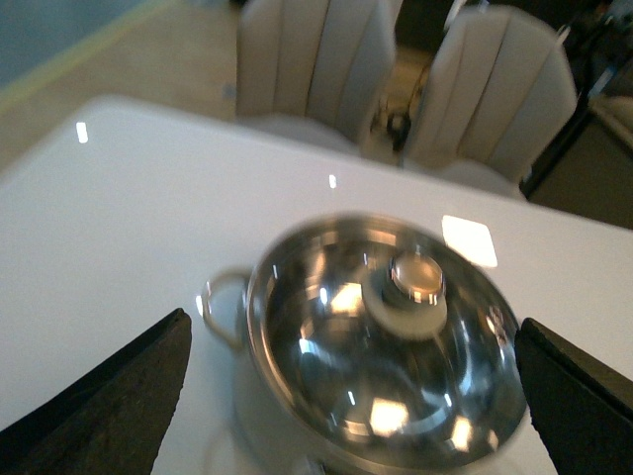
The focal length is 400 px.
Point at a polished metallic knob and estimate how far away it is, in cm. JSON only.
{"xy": [416, 274], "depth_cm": 29.1}
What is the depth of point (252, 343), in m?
0.28
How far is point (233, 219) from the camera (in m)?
0.57
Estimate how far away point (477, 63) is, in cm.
120.8
